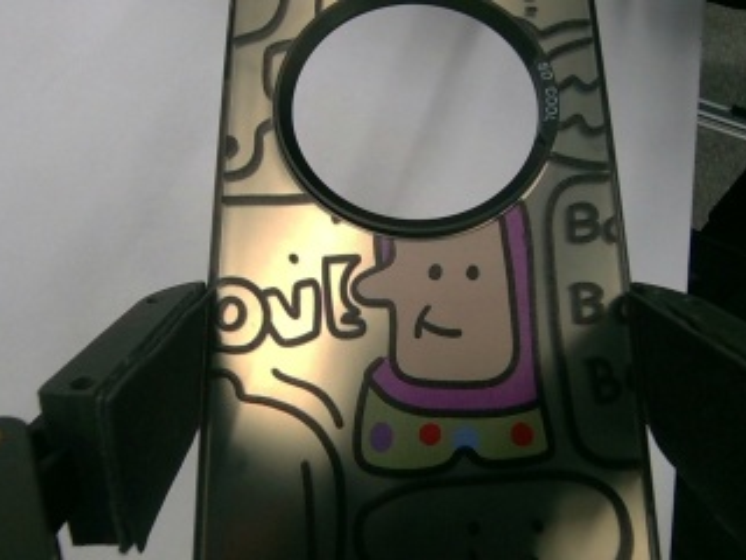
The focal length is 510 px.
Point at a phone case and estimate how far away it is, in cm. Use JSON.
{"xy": [425, 430], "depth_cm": 8.1}
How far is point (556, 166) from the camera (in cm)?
9.2
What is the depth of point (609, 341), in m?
0.084
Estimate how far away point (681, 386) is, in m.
0.072
